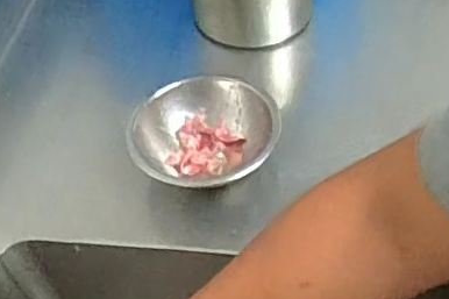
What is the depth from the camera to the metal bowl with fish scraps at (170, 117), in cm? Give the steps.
Edges: (126, 132), (279, 131)
Physical size parallel to the image plane ≈ 16.2 cm
Size in pixels = √((279 - 126)² + (132 - 131)²) = 153 px
Focal length ≈ 660 px
Distance = focal length × physical size / size in pixels = 660 × 16.2 / 153 = 69.9 cm
